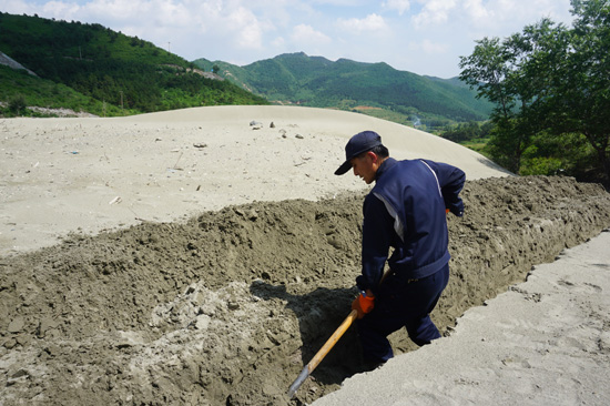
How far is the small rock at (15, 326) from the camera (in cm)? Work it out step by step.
Endpoints: (8, 325), (24, 325)
Real span ≈ 13.1 cm
Span in the image = 24 - 8 = 16 px
Focal length ≈ 360 px
Depth = focal length × real span / span in the image = 360 × 13.1 / 16 = 294.8 cm
